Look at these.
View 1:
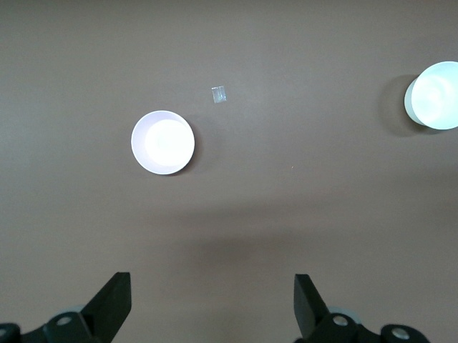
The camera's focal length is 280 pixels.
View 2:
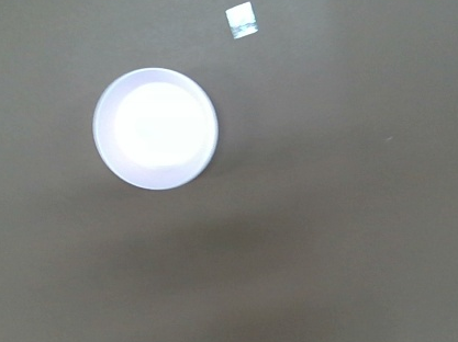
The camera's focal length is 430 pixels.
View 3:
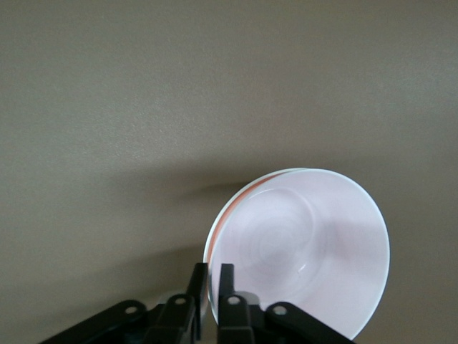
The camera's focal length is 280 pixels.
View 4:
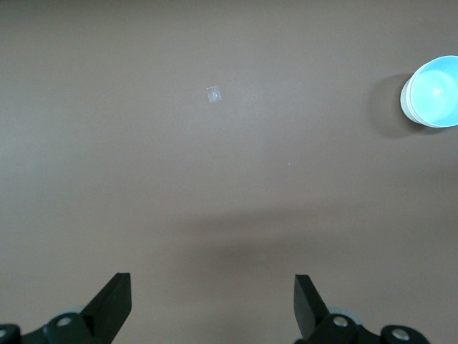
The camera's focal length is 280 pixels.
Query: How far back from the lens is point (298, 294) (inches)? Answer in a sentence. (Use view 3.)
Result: Relative to the camera, point (298, 294) sits at a depth of 8.1 inches.
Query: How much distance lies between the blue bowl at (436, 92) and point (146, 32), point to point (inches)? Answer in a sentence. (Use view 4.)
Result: The straight-line distance between the blue bowl at (436, 92) and point (146, 32) is 22.1 inches.
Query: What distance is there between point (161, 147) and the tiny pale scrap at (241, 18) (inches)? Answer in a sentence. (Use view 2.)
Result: The segment joining point (161, 147) and the tiny pale scrap at (241, 18) has a length of 6.1 inches.
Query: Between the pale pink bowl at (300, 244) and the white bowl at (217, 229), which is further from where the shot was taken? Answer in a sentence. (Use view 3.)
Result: Checking the white bowl at (217, 229) against the pale pink bowl at (300, 244), the farther from the camera turns out to be the pale pink bowl.
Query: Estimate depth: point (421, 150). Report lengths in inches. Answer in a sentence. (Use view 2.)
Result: The range from the camera to point (421, 150) is 19.0 inches.
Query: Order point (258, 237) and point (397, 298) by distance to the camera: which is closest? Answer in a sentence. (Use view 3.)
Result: In the depth comparison of point (258, 237) and point (397, 298), the closer one is point (258, 237).
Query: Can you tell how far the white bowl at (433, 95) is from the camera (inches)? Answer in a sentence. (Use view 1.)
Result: In camera coordinates, the white bowl at (433, 95) has a depth of 20.5 inches.
